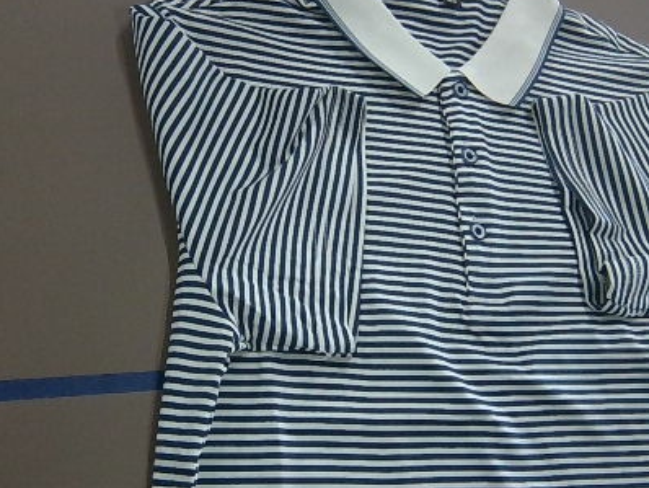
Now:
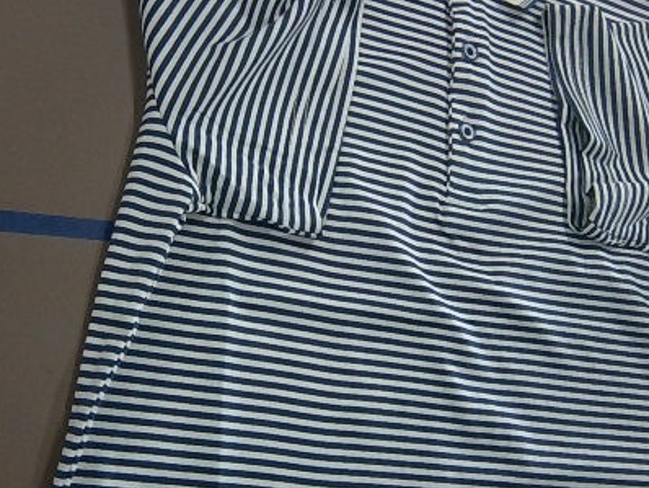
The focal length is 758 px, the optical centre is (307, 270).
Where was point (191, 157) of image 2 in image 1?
[227, 300]
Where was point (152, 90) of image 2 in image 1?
[184, 243]
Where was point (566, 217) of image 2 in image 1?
[584, 297]
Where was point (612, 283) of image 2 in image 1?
[637, 354]
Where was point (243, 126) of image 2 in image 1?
[271, 262]
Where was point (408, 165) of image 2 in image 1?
[427, 272]
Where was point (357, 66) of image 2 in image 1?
[367, 186]
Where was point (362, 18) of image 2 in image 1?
[366, 141]
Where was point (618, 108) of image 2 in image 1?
[617, 184]
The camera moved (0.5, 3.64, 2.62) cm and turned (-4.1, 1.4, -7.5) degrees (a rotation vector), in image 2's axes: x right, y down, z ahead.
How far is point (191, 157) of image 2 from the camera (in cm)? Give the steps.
Match in image 1: (227, 300)
Lens distortion: small
With the camera's turn undone = (227, 300) rotated by (4.1, -1.4, 7.5) degrees = (209, 234)
Disparity in y = 234 - 157 = 77 px
Pixels from centre = 234 - 270 = -36 px
Depth = (focal length * move down - pixels from centre * move ahead) / disparity = (758 * 3.64 - (-36) * 2.62) / 77 = (2759.12 - (-94.32)) / 77 = 2853.44 / 77 = 37.1 cm
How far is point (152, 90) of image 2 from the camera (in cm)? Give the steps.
Match in image 1: (184, 243)
Lens distortion: small
With the camera's turn undone = (184, 243) rotated by (4.1, -1.4, 7.5) degrees = (172, 171)
Disparity in y = 171 - 90 = 81 px
Pixels from centre = 171 - 270 = -99 px
Depth = (focal length * move down - pixels from centre * move ahead) / disparity = (758 * 3.64 - (-99) * 2.62) / 81 = (2759.12 - (-259.38)) / 81 = 3018.5 / 81 = 37.3 cm
